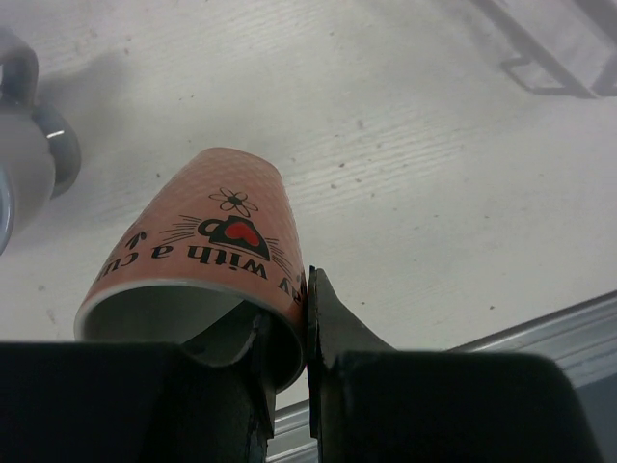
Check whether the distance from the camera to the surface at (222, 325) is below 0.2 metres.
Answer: yep
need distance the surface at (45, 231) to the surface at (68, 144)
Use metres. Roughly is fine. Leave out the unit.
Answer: 0.06
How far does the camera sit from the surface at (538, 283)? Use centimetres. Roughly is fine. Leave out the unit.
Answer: 32
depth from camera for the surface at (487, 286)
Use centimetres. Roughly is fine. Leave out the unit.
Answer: 31
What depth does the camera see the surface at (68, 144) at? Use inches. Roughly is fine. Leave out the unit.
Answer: 9
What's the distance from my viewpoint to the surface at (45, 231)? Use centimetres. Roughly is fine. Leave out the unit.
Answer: 24
